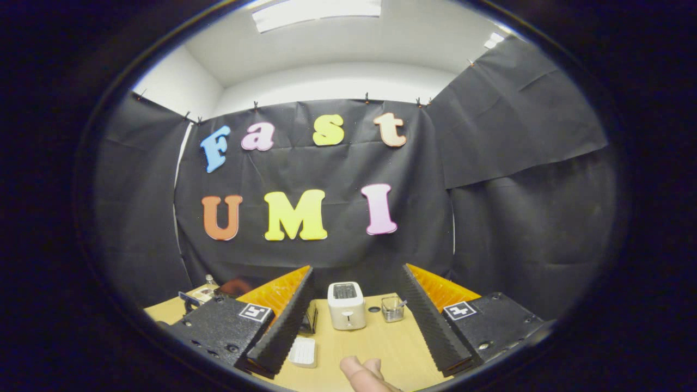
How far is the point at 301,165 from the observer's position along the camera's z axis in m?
1.026

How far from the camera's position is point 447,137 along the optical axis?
0.940 meters

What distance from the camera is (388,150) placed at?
108.4 centimetres

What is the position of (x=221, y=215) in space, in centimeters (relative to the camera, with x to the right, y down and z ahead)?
(-77.6, 10.5, 85.4)

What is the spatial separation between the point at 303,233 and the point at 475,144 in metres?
1.098

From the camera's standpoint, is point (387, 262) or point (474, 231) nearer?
point (474, 231)

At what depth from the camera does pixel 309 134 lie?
105.2 centimetres

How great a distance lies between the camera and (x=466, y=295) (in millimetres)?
80

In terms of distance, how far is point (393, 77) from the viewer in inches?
48.59

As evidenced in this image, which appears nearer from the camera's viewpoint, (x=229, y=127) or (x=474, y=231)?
(x=474, y=231)

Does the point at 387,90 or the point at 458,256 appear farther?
the point at 387,90

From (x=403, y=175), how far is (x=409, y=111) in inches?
24.08

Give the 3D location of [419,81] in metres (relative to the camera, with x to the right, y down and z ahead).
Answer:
(0.673, -1.308, 1.240)

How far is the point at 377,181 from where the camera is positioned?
1046mm

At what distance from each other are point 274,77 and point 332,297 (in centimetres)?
194.7

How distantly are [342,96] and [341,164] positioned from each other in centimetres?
66.7

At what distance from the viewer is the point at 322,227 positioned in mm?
975

